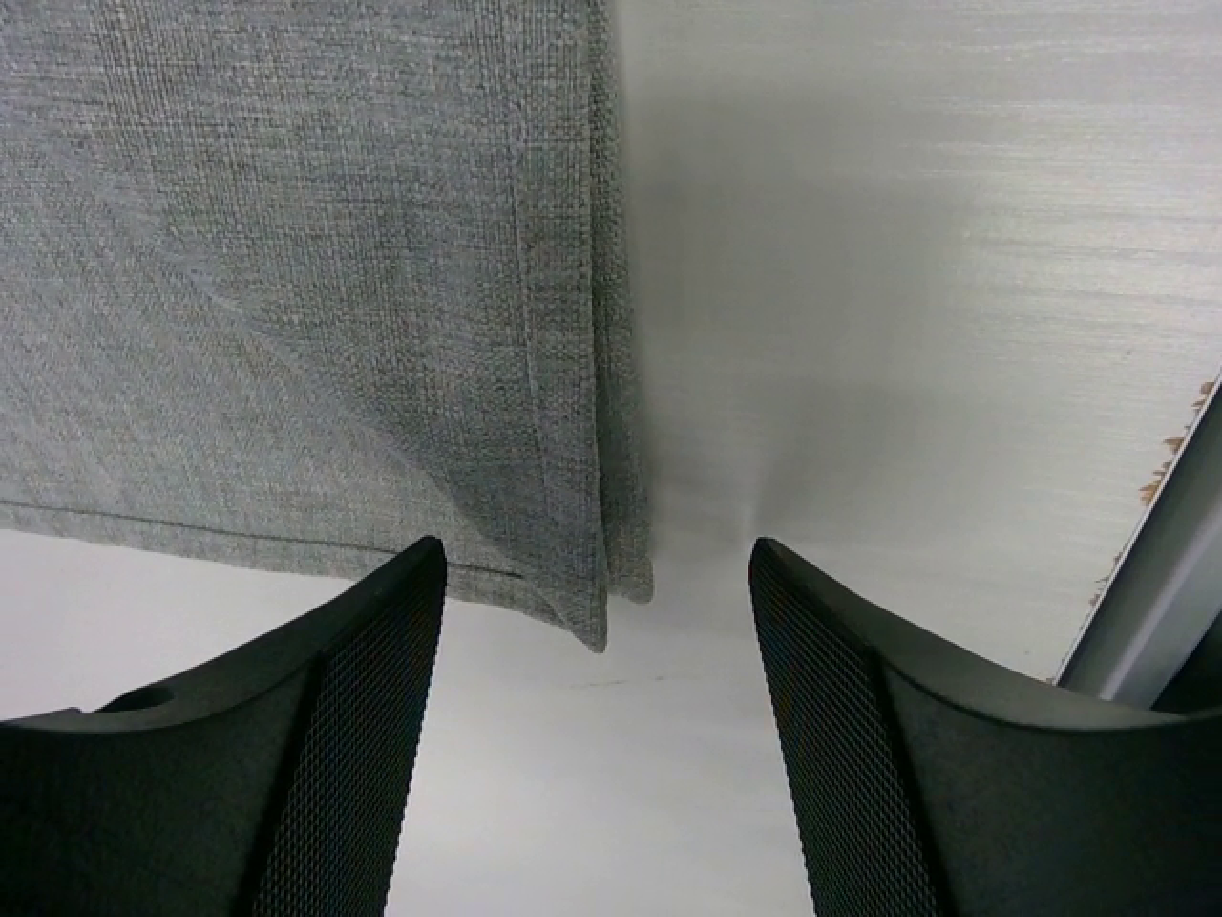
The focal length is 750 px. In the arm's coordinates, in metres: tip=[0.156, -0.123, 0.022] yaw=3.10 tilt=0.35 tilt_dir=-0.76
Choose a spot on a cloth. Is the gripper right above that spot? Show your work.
Cloth: at (316, 285)
Where the gripper would land: (607, 526)
Gap right in the picture ≈ -0.055 m
Gap up in the picture ≈ 0.047 m
Picture right, in the arm's axes = (cos(yaw), sin(yaw)) = (cos(3.10), sin(3.10)) = (-0.999, 0.042)
Picture up, in the arm's axes = (-sin(yaw), cos(yaw)) = (-0.042, -0.999)
Move = gap right × picture right + gap up × picture up = -0.055 × (-0.999, 0.042) + 0.047 × (-0.042, -0.999) = (0.053, -0.049) m
Target = tip + move = (0.156, -0.123) + (0.053, -0.049) = (0.209, -0.172) m
Length of the move = √(0.053² + (-0.049)²) = 0.072 m
Lined up (within 0.02 m)? 0.072 ≥ 0.02, so no
